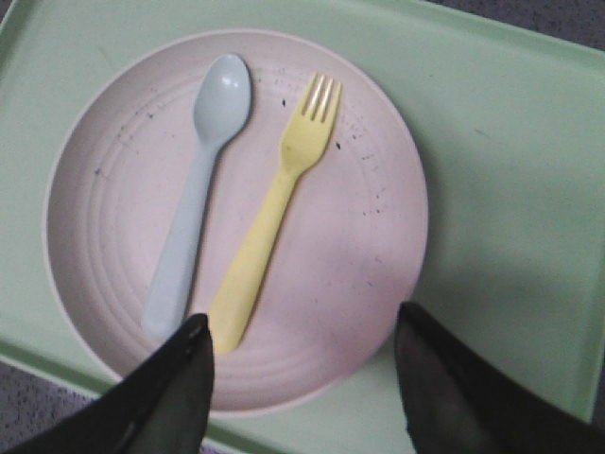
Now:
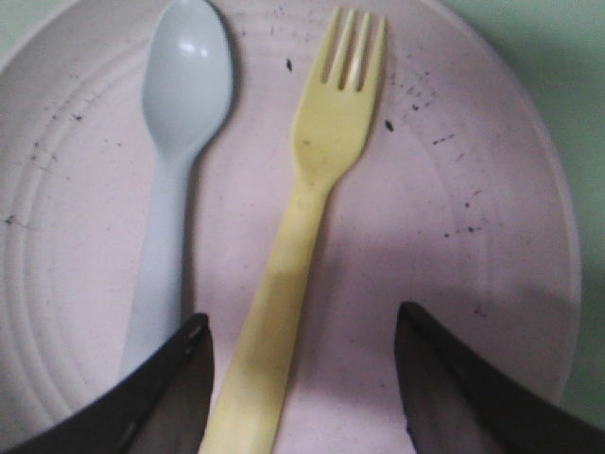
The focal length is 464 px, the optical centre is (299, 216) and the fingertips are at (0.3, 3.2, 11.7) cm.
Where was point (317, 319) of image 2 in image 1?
[281, 255]
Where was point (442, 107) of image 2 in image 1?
[369, 138]
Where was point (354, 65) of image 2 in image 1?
[321, 107]
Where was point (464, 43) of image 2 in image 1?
[382, 102]
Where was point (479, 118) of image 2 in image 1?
[387, 146]
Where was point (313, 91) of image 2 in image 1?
[296, 119]
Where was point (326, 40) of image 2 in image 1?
[307, 91]
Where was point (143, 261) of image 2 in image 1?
[179, 207]
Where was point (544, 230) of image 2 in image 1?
[414, 212]
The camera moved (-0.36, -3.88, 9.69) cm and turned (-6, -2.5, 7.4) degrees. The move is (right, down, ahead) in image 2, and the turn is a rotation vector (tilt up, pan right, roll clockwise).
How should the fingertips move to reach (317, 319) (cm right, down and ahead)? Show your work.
Match in image 1: (281, 255)
Lens distortion: small
With the camera's turn undone = (281, 255) rotated by (6, 2.5, -7.4) degrees = (303, 207)
Parallax in y = 207 − 319 = -112 px
Pixels from centre = 207 − 216 = -9 px
Depth = (focal length × move down − pixels from centre × move ahead) ÷ parallax = (464 × (-3.88) − (-9) × 9.69) ÷ (-112) = (-1800.32 − (-87.21)) ÷ (-112) = -1713.11 ÷ (-112) = 15.3 cm
Right of the camera = (x − centre x) × depth ÷ focal length = (317 − 299) × 15.3 ÷ 464 = 0.6 cm
Down from the camera = (y − centre y) × depth ÷ focal length = (319 − 216) × 15.3 ÷ 464 = 3.4 cm
From the fingertips = (right, down, depth) − fingertips = (0.6, 3.4, 15.3) − (0.3, 3.2, 11.7) = (0.3, 0.2, 3.6) cm
Between the fingers? no
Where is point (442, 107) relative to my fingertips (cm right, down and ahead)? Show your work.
Match in image 1: (369, 138)
Lens distortion: small
With the camera's turn undone = (369, 138) rotated by (6, 2.5, -7.4) degrees = (378, 76)
Parallax in x = 378 − 442 = -64 px
Pixels from centre = 378 − 299 = 79 px
Depth = (focal length × move right − pixels from centre × move ahead) ÷ parallax = (464 × (-0.36) − 79 × 9.69) ÷ (-64) = (-167.04 − 765.51) ÷ (-64) = -932.55 ÷ (-64) = 14.6 cm
Right of the camera = (x − centre x) × depth ÷ focal length = (442 − 299) × 14.6 ÷ 464 = 4.5 cm
Down from the camera = (y − centre y) × depth ÷ focal length = (107 − 216) × 14.6 ÷ 464 = -3.4 cm
From the fingertips = (right, down, depth) − fingertips = (4.5, -3.4, 14.6) − (0.3, 3.2, 11.7) = (4.2, -6.6, 2.9) cm
Between the fingers? no
